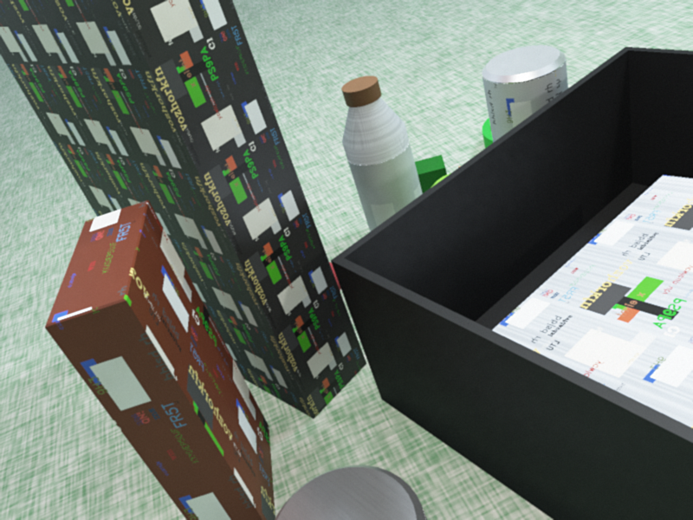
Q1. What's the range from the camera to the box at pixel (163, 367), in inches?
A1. Around 11.3 inches.

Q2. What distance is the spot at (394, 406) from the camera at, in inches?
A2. Around 16.6 inches.

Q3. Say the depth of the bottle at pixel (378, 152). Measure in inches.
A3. Around 20.3 inches.

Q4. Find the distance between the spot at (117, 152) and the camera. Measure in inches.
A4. Around 15.1 inches.

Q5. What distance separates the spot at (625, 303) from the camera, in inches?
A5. Around 14.0 inches.

